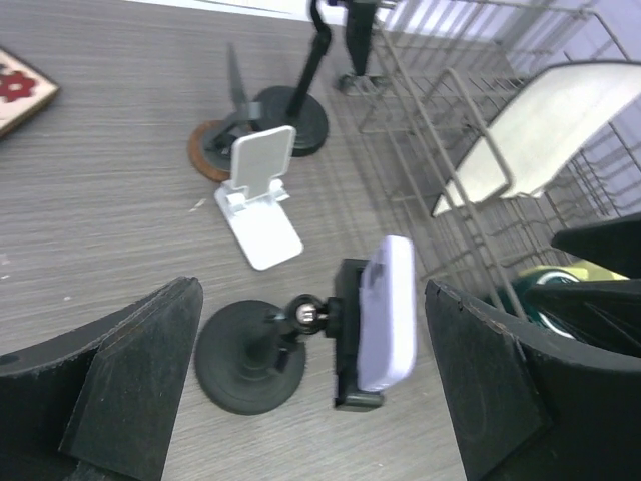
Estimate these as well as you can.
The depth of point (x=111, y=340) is 8.9 centimeters.
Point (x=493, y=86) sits 75.0 centimeters from the camera.
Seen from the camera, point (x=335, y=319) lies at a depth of 24.5 centimeters.
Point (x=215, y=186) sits 46.3 centimeters from the camera.
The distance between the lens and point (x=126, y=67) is 48.9 centimeters.
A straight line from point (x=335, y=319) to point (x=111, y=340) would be 16.8 centimeters long.
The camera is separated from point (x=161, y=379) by 11.3 centimeters.
